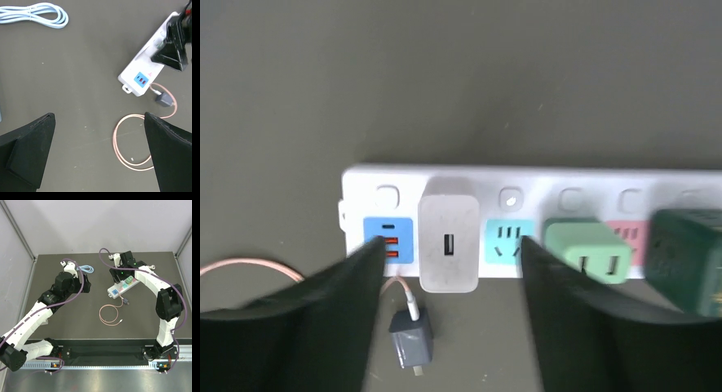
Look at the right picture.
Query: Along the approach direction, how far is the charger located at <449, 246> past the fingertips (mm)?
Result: 8 mm.
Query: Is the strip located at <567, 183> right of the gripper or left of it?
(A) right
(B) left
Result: (A)
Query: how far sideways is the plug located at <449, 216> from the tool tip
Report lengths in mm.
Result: Left: 2 mm.
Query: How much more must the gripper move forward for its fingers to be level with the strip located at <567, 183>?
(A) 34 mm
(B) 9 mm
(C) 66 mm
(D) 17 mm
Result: (C)
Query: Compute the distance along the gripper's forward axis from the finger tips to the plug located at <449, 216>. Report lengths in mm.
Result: 17 mm.
